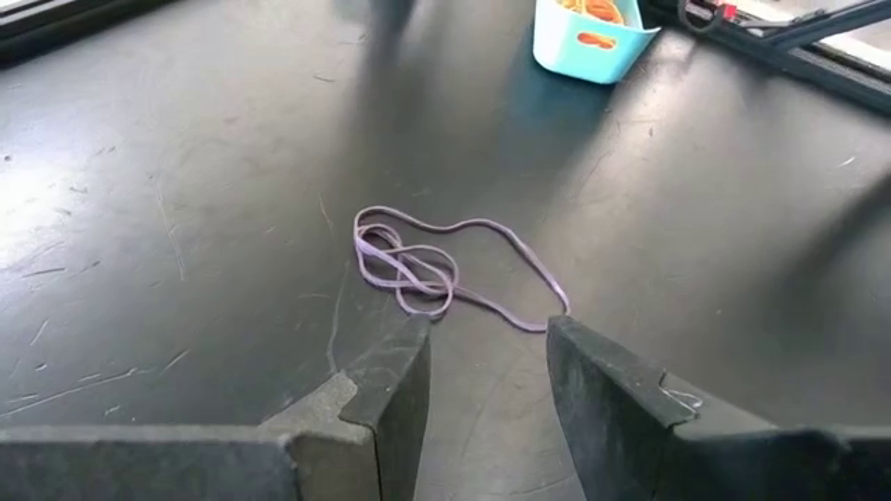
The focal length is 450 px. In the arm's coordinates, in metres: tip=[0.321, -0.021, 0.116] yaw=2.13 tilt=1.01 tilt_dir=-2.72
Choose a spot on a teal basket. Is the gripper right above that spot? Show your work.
Teal basket: at (586, 48)
Where the gripper would land: (417, 455)
Gap right in the image ≈ 0.125 m
Gap up in the image ≈ 0.320 m
Image right, in the arm's axes = (cos(yaw), sin(yaw)) = (cos(2.13), sin(2.13)) = (-0.531, 0.848)
Image up, in the arm's axes = (-sin(yaw), cos(yaw)) = (-0.848, -0.531)
Move = gap right · image right + gap up · image up = 0.125 · (-0.531, 0.848) + 0.320 · (-0.848, -0.531) = (-0.338, -0.064) m
Target = tip + move = (0.321, -0.021) + (-0.338, -0.064) = (-0.017, -0.085) m
Distance to move = √((-0.338)² + (-0.064)²) = 0.344 m
Lined up (within 0.02 m)? 0.344 ≥ 0.02, so no
